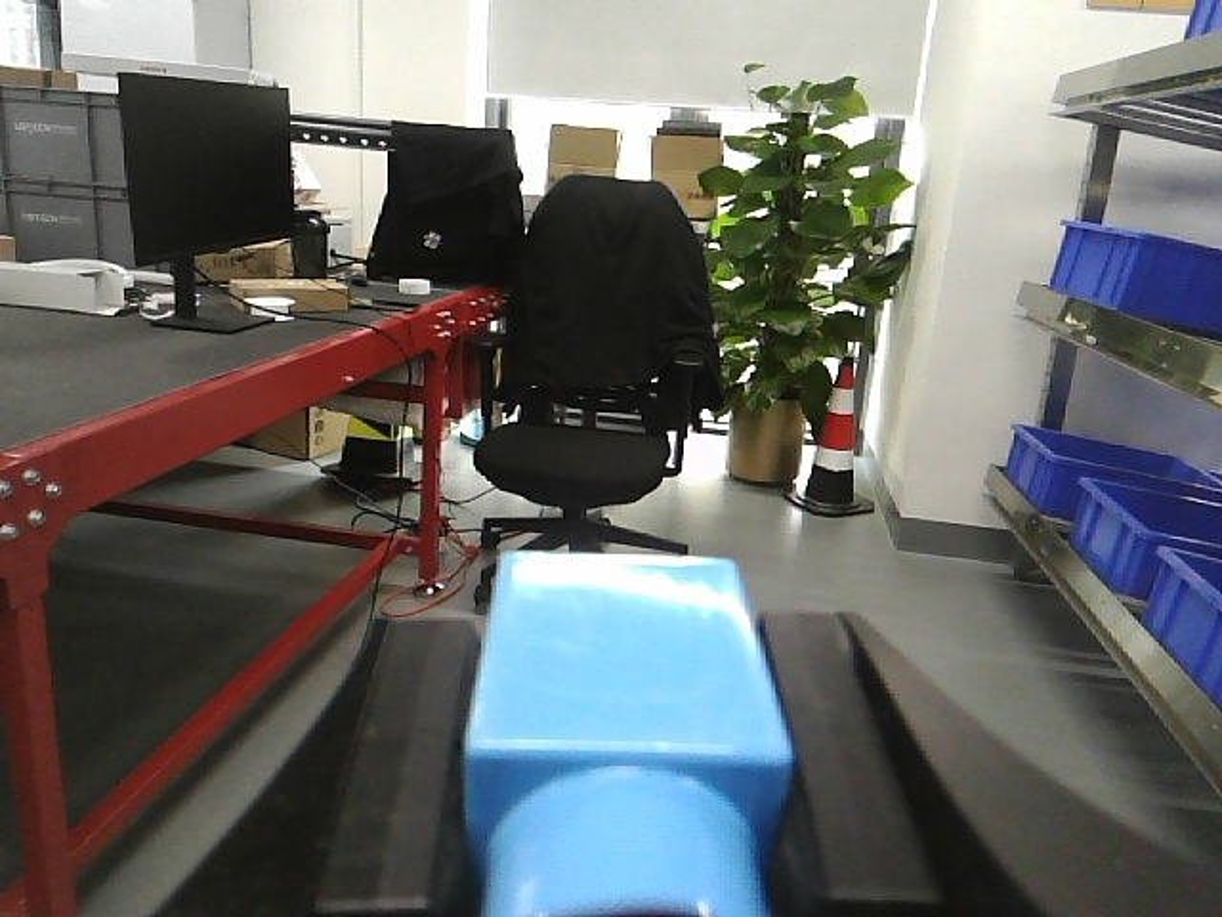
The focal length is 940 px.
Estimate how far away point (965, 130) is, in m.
2.524
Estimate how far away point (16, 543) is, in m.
1.055
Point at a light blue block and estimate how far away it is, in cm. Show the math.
Position in the image: (631, 759)
Endpoints: (468, 734), (787, 734)
Span in pixels = 787 − 468 = 319 px
Physical span ≈ 2.9 cm
Depth = focal length × physical span / span in pixels = 940 × 2.9 / 319 = 8.5 cm
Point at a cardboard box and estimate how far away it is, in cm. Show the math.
Position in the image: (579, 151)
Endpoints: (548, 155), (616, 159)
Span in pixels = √((616 − 548)² + (159 − 155)²) = 68 px
Physical span ≈ 22.8 cm
Depth = focal length × physical span / span in pixels = 940 × 22.8 / 68 = 315.2 cm
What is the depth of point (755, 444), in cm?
327.7
